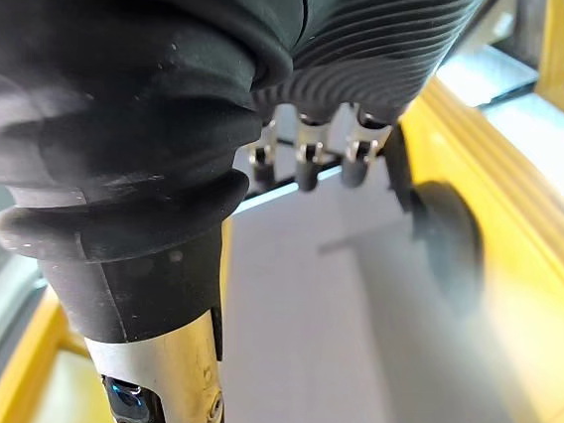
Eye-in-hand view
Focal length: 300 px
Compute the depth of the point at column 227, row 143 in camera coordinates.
0.060 metres
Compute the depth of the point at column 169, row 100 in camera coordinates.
0.051 metres
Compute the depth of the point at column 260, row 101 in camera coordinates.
0.111 metres
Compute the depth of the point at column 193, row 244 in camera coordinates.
0.063 metres
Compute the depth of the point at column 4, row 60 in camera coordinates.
0.041 metres
